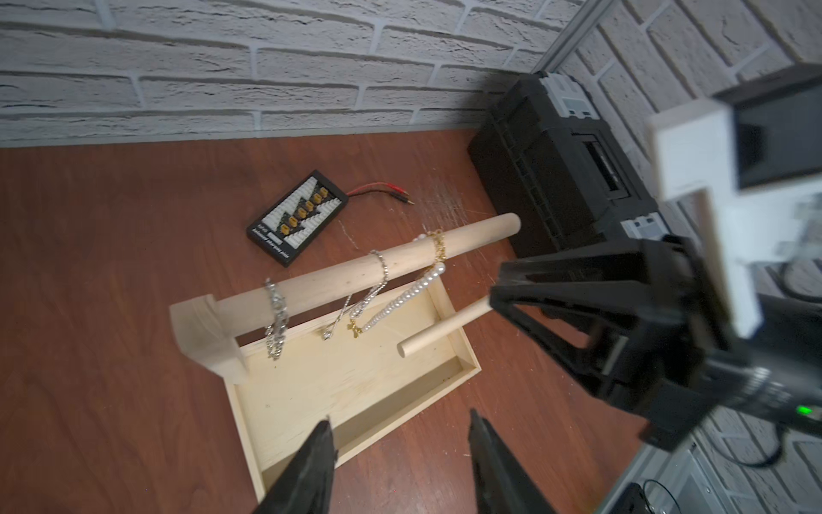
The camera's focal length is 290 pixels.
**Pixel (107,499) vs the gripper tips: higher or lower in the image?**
lower

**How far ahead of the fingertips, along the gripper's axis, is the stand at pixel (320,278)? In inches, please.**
2.9

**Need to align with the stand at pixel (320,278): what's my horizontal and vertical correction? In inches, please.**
1.8 to the left and 0.4 up

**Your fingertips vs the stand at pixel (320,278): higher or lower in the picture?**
lower

